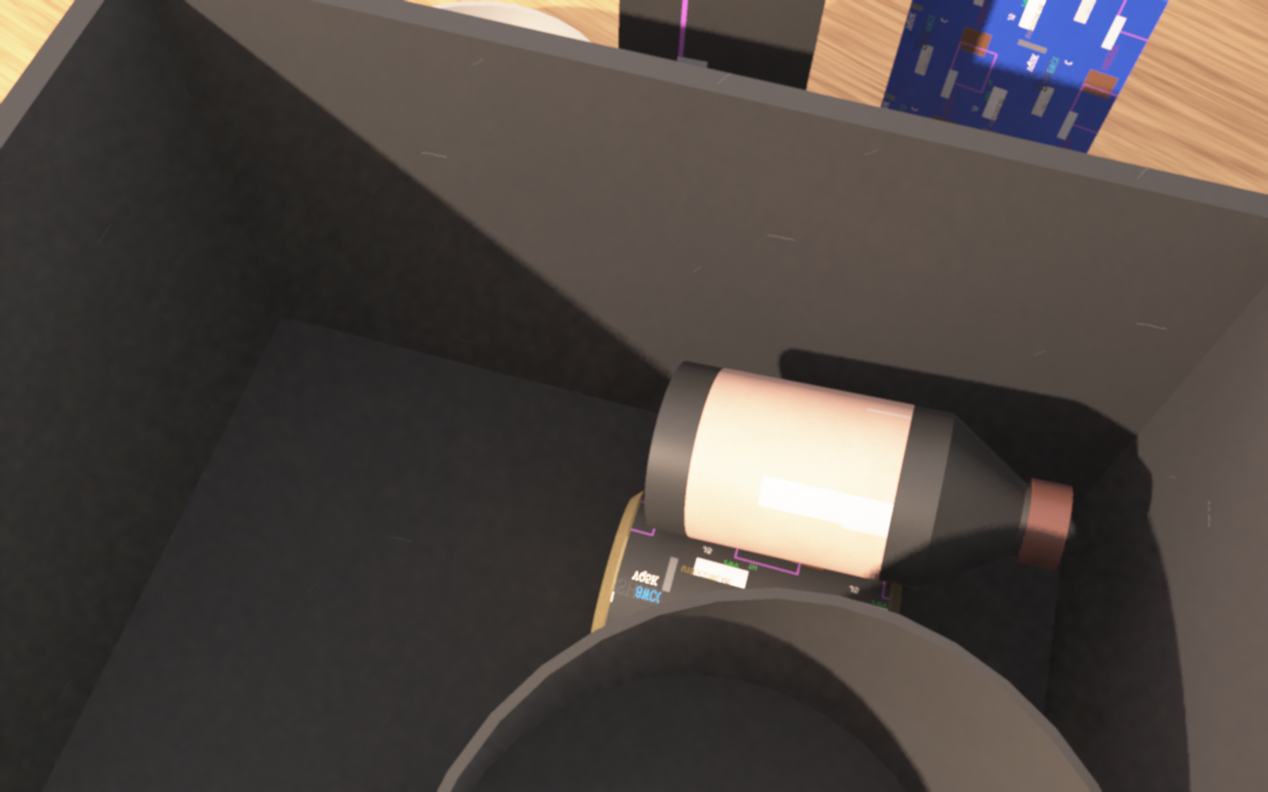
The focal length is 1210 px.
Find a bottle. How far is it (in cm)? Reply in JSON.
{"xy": [841, 481], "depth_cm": 40.6}
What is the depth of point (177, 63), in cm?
44.0
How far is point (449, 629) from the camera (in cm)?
51.4
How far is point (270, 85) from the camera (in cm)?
43.6
